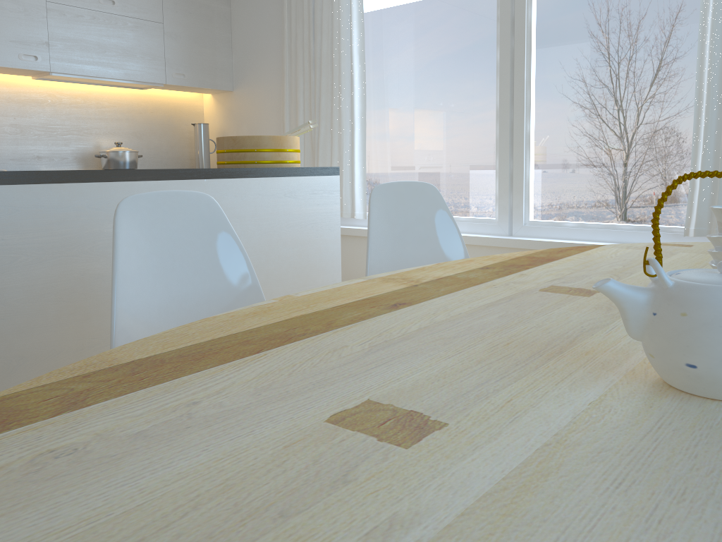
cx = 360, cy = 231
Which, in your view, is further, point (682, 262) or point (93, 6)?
point (93, 6)

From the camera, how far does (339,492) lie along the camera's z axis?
0.42m

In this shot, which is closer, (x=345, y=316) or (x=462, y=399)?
(x=462, y=399)

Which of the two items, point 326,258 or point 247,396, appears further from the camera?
point 326,258

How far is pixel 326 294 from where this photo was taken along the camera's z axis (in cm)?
108

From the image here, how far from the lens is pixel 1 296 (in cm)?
178

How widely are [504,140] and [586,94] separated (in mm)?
497

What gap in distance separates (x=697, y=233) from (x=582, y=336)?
2.32 meters

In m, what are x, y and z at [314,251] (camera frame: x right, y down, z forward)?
(-0.21, 0.09, 2.78)

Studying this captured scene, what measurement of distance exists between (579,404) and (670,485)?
15cm

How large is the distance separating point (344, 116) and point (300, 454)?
3684mm

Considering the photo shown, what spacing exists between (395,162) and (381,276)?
9.35ft

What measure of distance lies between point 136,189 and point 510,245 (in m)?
2.07

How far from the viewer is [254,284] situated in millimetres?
1504

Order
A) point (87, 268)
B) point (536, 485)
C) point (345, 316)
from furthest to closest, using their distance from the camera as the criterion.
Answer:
point (87, 268) → point (345, 316) → point (536, 485)

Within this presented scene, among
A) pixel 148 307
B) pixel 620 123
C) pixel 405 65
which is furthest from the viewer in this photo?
pixel 405 65

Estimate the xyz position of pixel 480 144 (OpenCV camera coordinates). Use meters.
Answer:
(0.70, -0.51, 3.65)

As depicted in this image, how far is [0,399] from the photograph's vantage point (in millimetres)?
605

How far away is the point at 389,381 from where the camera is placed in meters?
0.64

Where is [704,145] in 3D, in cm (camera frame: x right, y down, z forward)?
(151, -38, 274)

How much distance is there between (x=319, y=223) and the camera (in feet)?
9.14

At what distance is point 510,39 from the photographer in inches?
135

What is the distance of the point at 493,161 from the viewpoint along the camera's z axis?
360 centimetres
